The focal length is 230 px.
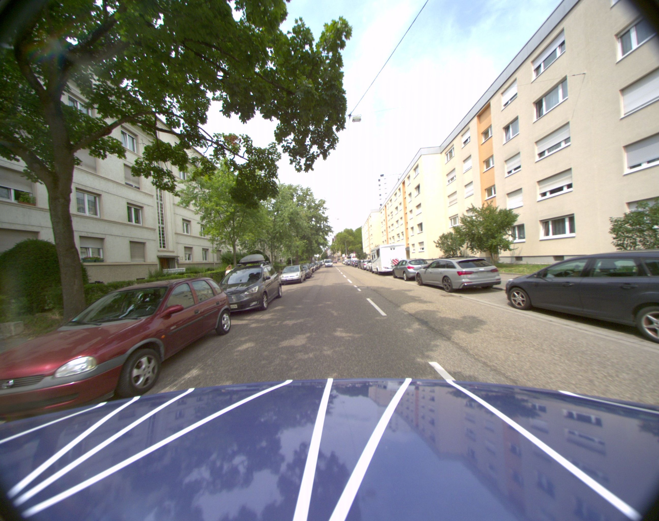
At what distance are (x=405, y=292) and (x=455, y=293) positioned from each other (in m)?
2.22

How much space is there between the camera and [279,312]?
318 inches

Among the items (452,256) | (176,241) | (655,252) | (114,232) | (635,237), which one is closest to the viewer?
(655,252)

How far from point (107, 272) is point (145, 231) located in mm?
4913

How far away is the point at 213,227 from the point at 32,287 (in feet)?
37.9

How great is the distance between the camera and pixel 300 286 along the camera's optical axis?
16.2 meters

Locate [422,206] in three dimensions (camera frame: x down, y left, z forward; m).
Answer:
(-7.89, -12.82, 32.46)

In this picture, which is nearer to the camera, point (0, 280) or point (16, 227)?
point (0, 280)

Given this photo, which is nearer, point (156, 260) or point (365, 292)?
point (365, 292)

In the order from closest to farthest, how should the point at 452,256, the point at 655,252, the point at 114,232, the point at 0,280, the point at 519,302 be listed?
the point at 519,302, the point at 0,280, the point at 655,252, the point at 114,232, the point at 452,256

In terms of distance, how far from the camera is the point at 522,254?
18108mm

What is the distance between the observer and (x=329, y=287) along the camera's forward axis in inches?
559

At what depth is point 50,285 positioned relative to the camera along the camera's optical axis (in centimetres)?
820

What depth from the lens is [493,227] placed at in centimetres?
1610

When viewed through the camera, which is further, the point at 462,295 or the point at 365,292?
the point at 365,292

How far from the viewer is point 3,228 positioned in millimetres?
11043

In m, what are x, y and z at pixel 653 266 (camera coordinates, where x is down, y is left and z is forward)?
(0.05, -5.29, 3.80)

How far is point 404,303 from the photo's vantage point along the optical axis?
28.3ft

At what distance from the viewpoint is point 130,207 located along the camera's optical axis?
1852 centimetres

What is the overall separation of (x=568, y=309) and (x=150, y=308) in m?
8.50

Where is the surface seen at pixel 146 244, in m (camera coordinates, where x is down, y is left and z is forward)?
(-1.60, 15.64, 19.64)

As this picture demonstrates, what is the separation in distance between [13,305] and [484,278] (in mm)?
16500

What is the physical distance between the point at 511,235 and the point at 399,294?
1115 centimetres
